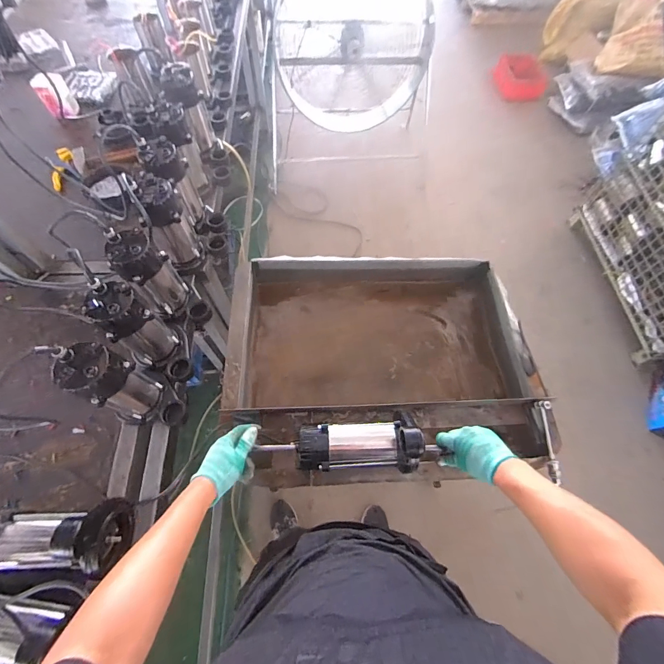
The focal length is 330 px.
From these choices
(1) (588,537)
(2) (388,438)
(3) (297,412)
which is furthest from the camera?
(3) (297,412)

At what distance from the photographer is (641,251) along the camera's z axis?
1519 millimetres

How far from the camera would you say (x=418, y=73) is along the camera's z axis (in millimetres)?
1744

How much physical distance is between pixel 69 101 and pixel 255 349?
1.078 metres

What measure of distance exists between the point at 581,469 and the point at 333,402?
1603 millimetres

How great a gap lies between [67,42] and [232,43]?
64.3 centimetres

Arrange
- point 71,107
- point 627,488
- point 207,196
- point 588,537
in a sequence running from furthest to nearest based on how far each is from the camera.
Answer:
1. point 627,488
2. point 71,107
3. point 207,196
4. point 588,537

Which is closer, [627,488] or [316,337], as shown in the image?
[316,337]

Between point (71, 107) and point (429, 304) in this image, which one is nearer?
point (429, 304)

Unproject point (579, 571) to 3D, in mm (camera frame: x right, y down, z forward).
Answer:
(305, 295, 409)

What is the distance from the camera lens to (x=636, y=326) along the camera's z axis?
61.80 inches

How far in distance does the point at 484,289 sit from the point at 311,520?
3.560 ft

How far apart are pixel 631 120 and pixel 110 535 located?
2.868 m

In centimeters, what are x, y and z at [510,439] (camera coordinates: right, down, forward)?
(44.3, 26.7, 82.2)

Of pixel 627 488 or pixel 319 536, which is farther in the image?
pixel 627 488

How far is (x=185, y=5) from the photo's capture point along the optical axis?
1.148 metres

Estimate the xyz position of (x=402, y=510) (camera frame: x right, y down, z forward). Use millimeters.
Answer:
(295, 745, 1384)

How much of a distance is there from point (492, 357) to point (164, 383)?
0.835 m

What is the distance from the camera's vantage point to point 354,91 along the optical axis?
1.919 meters

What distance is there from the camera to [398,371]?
1.007 meters

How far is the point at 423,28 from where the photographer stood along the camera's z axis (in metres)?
1.616

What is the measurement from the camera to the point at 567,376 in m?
1.707

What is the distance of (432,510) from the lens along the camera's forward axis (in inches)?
53.88
